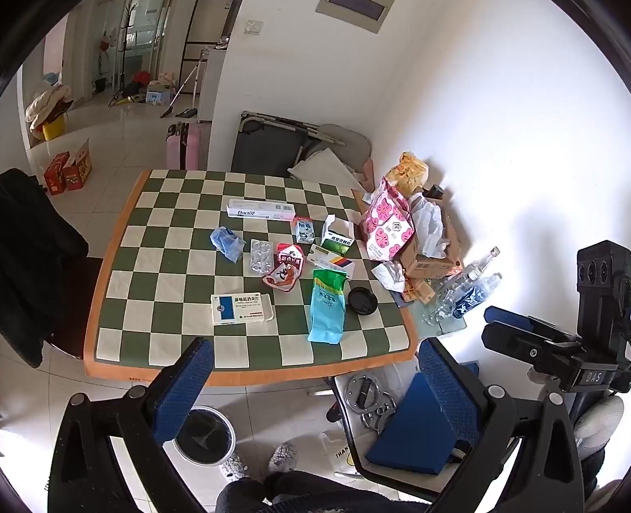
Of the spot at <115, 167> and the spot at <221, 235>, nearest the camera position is the spot at <221, 235>.
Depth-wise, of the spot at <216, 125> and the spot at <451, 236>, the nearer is the spot at <451, 236>.
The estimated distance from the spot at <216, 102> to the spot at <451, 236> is 1.45 m.
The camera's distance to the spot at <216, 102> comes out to 1.22 m.
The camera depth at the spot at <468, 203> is 0.83 m.
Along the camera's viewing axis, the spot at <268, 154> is 1.44 m out.
